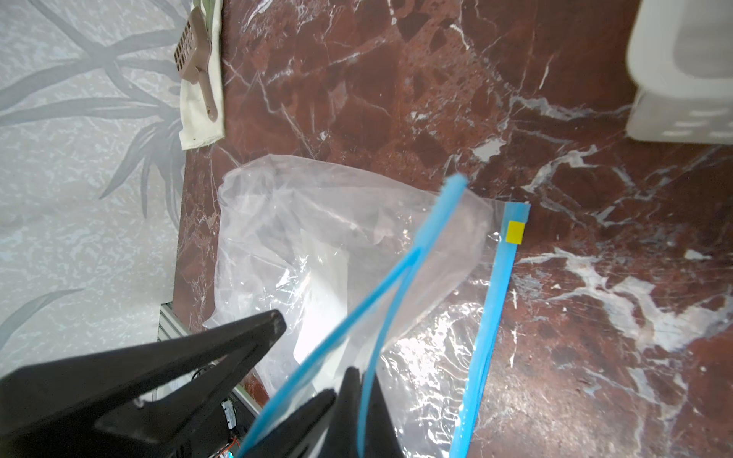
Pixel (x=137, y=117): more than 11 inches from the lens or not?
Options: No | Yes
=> Yes
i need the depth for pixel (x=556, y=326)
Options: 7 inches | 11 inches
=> 7 inches
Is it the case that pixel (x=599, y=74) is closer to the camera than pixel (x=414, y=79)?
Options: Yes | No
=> Yes
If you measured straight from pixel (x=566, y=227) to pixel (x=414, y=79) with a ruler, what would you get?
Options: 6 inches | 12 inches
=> 6 inches
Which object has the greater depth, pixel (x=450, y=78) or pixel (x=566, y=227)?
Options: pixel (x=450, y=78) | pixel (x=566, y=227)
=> pixel (x=450, y=78)
